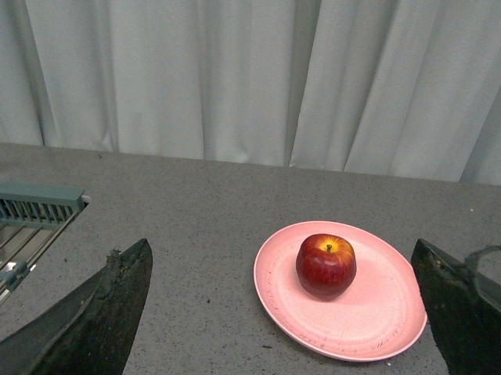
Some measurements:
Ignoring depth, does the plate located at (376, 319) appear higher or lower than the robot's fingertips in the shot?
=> Lower
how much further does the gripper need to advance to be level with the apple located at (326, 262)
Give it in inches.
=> 8.1 in
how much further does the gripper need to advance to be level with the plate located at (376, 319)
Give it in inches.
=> 7.1 in
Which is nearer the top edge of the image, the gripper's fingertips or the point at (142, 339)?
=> The gripper's fingertips
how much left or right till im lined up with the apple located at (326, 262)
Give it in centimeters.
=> 8.2 cm to the right
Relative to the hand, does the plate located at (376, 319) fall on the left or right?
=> Right
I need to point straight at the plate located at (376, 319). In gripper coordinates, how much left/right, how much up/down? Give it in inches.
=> 5.9 in to the right, 10.6 in down
